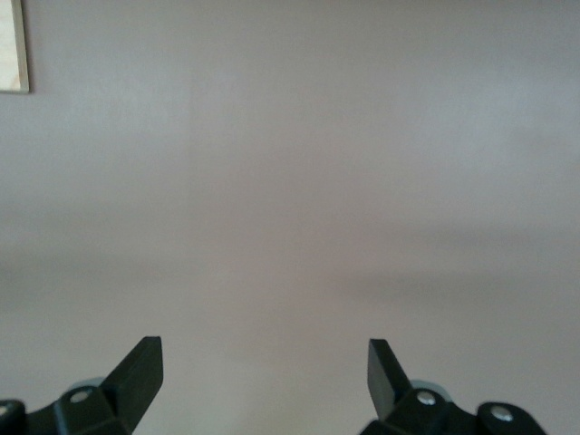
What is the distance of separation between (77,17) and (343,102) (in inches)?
15.07

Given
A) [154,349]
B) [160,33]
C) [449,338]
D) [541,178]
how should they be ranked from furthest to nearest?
[449,338] > [541,178] > [160,33] > [154,349]

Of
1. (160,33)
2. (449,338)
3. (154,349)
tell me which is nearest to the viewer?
(154,349)

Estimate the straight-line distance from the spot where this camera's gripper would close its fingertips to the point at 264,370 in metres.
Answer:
0.468

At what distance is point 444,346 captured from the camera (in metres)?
0.575

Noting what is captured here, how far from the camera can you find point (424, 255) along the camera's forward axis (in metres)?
0.542

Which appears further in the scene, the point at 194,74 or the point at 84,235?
the point at 84,235

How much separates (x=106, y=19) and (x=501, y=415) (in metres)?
0.591

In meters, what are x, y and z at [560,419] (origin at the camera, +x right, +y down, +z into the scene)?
(0.462, 0.345, 0.601)

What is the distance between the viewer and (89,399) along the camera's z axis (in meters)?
0.106

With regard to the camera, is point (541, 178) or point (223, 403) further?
point (223, 403)

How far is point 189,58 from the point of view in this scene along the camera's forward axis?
48.5 centimetres

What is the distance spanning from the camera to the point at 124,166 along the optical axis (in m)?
0.518

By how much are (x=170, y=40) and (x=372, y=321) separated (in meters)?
0.516

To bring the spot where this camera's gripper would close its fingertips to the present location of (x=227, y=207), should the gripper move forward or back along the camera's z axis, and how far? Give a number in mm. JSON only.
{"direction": "forward", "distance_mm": 365}

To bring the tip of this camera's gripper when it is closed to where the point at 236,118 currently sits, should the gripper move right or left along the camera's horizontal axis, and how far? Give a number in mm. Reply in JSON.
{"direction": "left", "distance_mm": 68}

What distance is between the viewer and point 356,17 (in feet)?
1.549

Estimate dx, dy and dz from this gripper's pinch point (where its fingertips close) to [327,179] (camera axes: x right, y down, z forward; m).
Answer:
(0.063, -0.117, 0.356)

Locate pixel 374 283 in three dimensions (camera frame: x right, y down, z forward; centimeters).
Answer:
(13.0, 10.1, 55.3)

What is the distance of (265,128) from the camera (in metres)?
0.504

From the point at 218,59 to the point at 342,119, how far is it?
0.627 ft

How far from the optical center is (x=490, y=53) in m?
0.480

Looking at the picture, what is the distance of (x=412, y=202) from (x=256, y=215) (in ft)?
0.771

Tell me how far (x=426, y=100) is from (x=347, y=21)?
0.505 feet

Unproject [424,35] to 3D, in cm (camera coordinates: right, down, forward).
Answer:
(18.1, -25.1, 47.6)

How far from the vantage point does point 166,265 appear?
55.0 cm

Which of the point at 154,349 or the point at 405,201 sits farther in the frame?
the point at 405,201
